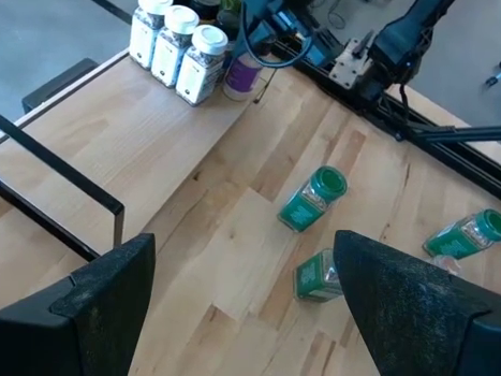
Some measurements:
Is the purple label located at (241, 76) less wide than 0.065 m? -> yes
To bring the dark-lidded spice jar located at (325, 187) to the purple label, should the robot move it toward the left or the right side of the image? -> left
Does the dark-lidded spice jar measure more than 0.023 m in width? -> yes
